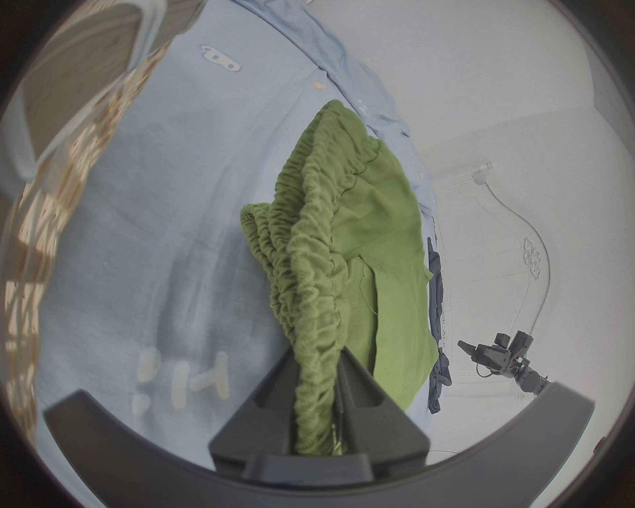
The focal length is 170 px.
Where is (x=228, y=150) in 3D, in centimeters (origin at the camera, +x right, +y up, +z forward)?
(-5.7, 6.7, 9.4)

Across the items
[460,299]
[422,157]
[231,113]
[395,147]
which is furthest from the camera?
[422,157]

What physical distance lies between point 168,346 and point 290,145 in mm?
167

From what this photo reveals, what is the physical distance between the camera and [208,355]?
6.6 centimetres

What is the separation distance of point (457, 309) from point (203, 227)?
3.629 ft

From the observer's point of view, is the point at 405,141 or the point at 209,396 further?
the point at 405,141

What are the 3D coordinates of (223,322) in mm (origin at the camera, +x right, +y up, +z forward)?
(-47, -34, 76)

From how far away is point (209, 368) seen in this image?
0.214 ft

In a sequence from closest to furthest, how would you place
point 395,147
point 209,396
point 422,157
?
point 209,396
point 395,147
point 422,157

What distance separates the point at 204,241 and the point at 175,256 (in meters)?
0.017

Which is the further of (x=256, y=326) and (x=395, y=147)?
(x=395, y=147)

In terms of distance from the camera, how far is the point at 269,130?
123 mm

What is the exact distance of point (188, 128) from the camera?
0.074 m

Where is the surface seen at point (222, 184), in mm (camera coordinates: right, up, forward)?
(-55, 41, 89)

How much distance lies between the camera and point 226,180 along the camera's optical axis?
0.297 feet

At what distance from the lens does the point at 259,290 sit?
0.313 feet

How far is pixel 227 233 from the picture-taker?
0.087 meters

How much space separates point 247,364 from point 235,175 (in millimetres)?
111

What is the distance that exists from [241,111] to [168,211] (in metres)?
0.101

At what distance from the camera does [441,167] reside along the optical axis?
1.134m

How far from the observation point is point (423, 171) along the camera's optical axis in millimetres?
597

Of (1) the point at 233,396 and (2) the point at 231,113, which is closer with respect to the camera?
(1) the point at 233,396

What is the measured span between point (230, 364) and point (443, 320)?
1033 mm
